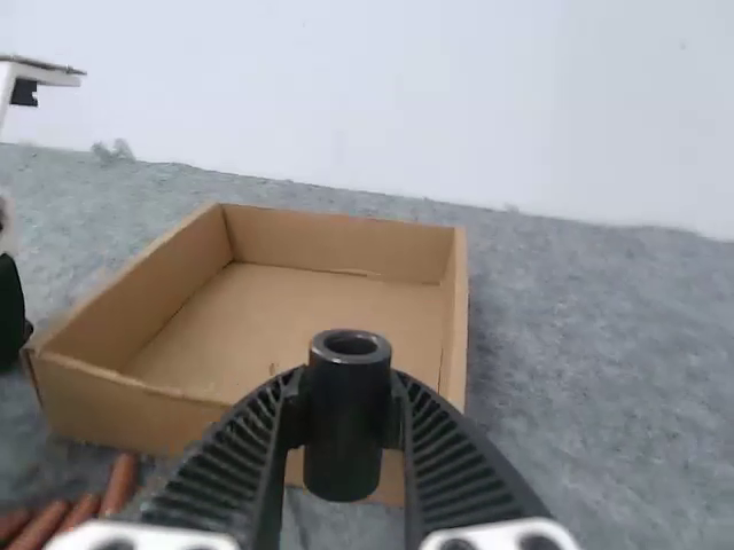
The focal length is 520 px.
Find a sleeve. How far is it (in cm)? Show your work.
Location: (348, 418)
Edge pixels: (305, 415), (389, 415)
Apparent span = 389 − 305 = 84 px
Actual span ≈ 1.9 cm
Distance from the camera = focal length × actual span ÷ apparent span = 520 × 1.9 ÷ 84 = 11.8 cm
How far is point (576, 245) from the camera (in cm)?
36.9
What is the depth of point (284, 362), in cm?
24.8
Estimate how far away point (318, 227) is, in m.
0.314
